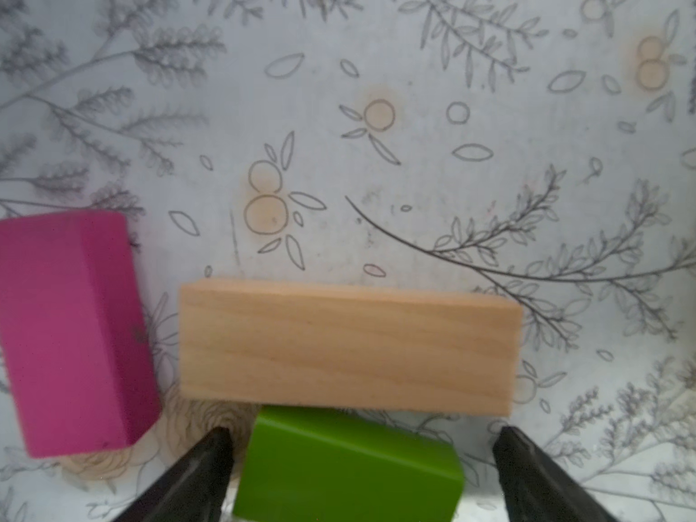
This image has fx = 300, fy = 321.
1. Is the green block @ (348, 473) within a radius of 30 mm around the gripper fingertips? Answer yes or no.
Yes.
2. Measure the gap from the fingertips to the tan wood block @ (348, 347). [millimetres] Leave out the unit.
35
